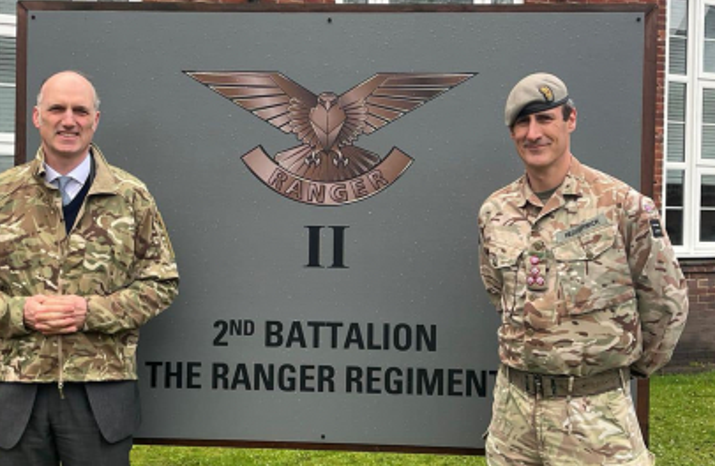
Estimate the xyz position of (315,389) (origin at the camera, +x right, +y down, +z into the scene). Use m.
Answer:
(-0.16, 0.57, 3.67)

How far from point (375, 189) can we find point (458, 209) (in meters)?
0.31

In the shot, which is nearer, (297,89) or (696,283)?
(297,89)

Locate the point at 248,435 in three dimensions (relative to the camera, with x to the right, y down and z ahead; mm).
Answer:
(-406, 746, 3689)

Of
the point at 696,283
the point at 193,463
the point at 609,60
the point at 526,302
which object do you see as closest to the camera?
the point at 526,302

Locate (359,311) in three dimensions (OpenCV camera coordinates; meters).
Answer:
(0.00, 0.29, 3.67)

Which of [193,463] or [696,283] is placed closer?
[193,463]

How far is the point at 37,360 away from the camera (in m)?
3.00

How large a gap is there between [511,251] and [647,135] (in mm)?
870

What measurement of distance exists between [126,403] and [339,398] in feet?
2.81

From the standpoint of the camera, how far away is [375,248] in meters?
3.66

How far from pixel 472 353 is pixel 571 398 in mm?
780

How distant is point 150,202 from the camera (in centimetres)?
324

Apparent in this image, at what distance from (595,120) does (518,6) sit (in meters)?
0.50

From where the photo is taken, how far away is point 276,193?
3.65 metres

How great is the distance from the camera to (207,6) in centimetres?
367

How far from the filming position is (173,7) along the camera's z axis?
144 inches

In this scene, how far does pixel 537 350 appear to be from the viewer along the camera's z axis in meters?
2.87

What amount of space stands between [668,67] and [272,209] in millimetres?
7042

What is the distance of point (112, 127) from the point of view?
3.63 m

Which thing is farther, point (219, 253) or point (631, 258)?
point (219, 253)

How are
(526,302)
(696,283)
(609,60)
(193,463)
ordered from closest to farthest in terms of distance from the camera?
1. (526,302)
2. (609,60)
3. (193,463)
4. (696,283)

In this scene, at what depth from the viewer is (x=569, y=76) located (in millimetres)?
3553
